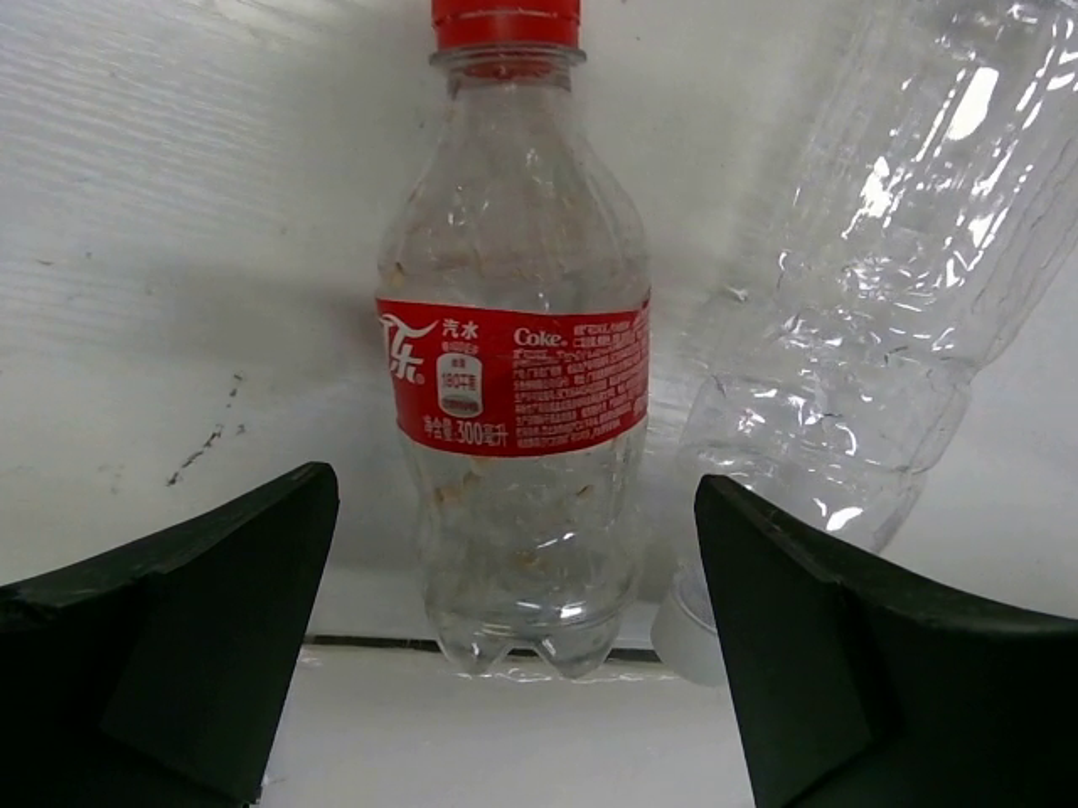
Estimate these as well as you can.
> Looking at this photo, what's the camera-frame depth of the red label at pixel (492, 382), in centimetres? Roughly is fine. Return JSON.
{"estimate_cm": 13}
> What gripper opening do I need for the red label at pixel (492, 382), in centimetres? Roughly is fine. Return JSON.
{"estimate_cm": 3}
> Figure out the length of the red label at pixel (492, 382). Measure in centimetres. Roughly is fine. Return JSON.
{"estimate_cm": 5}
